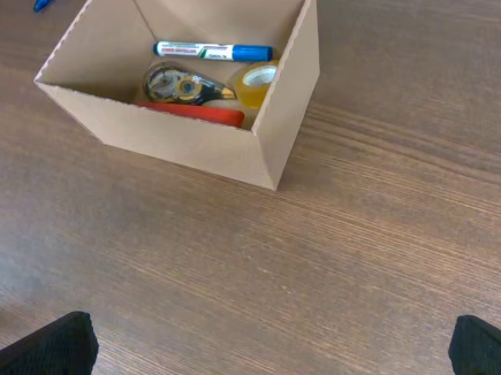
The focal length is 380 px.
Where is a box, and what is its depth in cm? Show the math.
Position in the image: (101, 58)
Edges: (69, 28), (310, 94)
Size in the image = sqrt((310 - 69)^2 + (94 - 28)^2) = 250 px
Physical size: about 21.1 cm
Distance = focal length * physical size / size in the image = 380 * 21.1 / 250 = 32.1 cm
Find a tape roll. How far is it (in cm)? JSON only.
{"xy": [252, 78], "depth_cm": 36.1}
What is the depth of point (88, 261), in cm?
34.0
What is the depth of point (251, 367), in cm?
28.7
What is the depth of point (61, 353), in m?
0.081
